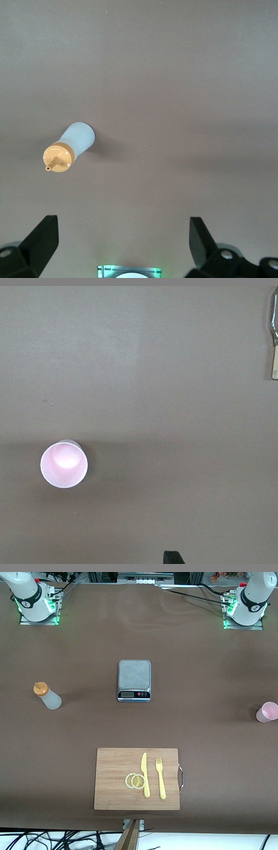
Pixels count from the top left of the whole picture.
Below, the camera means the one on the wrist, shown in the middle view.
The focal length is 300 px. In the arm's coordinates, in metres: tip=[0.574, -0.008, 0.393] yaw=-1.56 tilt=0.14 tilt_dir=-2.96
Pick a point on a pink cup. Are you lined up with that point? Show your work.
Pink cup: at (64, 465)
Where the gripper would land: (84, 429)
Error right in the image: about -0.040 m
Error up in the image: about -0.066 m
Image right, in the arm's axes = (cos(yaw), sin(yaw)) = (cos(-1.56), sin(-1.56)) = (0.011, -1.000)
Image up, in the arm's axes = (-sin(yaw), cos(yaw)) = (1.000, 0.011)
Move = error right * image right + error up * image up = -0.040 * (0.011, -1.000) + (-0.066) * (1.000, 0.011) = (-0.066, 0.039) m
Target = tip + move = (0.574, -0.008) + (-0.066, 0.039) = (0.508, 0.031) m
Length of the move = sqrt((-0.066)^2 + 0.039^2) = 0.077 m
Lined up (within 0.02 m)? 0.077 >= 0.02, so no
